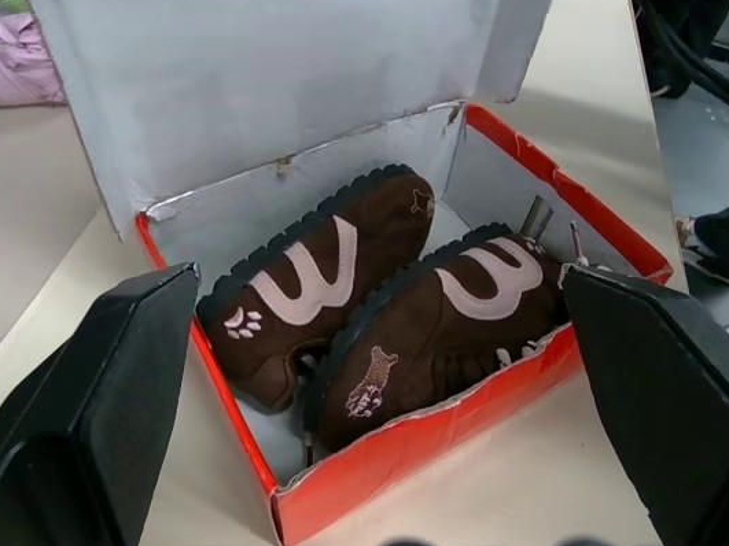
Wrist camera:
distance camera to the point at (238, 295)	21.2 cm
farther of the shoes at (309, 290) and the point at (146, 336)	the shoes at (309, 290)
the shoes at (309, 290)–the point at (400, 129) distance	10.2 cm
